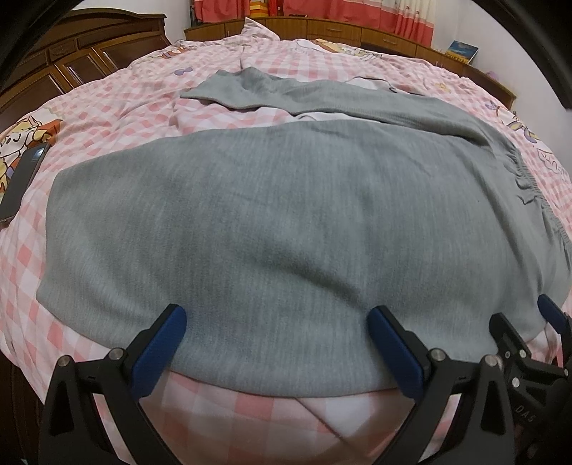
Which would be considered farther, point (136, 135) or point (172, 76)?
point (172, 76)

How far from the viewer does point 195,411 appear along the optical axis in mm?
72

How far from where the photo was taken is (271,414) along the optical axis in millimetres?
70

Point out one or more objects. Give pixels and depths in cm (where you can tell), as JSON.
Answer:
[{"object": "phone", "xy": [21, 186]}, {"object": "pink checked bed", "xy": [118, 107], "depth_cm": 25.6}, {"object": "dark wooden wardrobe", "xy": [72, 64]}]

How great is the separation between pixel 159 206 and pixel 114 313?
0.214ft

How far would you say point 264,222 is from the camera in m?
0.103

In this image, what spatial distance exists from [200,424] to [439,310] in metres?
0.131

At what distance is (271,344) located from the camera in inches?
3.38

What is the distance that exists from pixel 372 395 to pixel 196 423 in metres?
0.079

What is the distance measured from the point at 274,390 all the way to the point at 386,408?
5.1 centimetres

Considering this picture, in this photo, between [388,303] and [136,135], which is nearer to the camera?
[388,303]

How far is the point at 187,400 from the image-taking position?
0.074 m

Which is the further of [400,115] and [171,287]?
[400,115]

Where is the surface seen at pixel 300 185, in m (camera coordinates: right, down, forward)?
(0.013, -0.031, 0.113)

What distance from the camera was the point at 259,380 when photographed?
0.253ft

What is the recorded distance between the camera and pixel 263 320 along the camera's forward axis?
90 millimetres

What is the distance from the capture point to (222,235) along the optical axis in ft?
0.328

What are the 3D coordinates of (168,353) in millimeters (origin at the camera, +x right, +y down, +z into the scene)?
(-46, 46, 76)
